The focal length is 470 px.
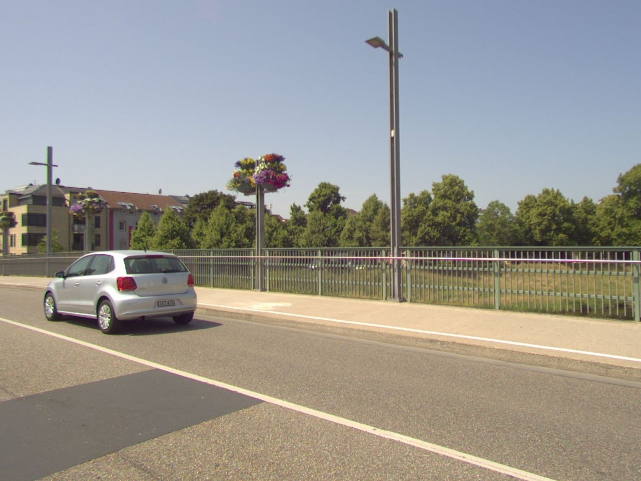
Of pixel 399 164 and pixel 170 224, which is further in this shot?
pixel 170 224

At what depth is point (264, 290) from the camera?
1436cm

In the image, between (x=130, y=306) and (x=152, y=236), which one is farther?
(x=152, y=236)

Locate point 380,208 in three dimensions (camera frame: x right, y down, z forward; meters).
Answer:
(10.08, -5.20, 77.93)

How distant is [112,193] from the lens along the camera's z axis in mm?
79865

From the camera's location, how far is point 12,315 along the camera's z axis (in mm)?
10790

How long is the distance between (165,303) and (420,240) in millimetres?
71331

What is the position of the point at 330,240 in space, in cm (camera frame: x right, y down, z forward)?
(149, 1, 6779)

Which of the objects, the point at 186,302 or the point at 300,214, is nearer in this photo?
the point at 186,302

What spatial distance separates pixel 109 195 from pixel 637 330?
82.2 metres

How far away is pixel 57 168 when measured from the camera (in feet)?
86.6

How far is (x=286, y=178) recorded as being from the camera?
13.9m

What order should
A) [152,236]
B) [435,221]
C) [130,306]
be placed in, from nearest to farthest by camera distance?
[130,306] → [152,236] → [435,221]

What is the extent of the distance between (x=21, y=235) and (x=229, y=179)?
211ft

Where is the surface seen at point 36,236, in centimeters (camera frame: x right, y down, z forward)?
(-3930, -58, 6579)

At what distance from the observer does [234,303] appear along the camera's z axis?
38.8 feet

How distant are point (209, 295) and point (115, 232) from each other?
2836 inches

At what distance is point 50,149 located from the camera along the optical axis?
1024 inches

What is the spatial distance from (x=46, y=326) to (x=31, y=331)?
0.47 metres

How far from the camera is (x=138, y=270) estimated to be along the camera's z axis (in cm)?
787

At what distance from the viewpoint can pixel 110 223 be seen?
73361 mm

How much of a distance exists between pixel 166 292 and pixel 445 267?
5927mm

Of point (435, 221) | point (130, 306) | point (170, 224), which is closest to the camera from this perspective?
point (130, 306)
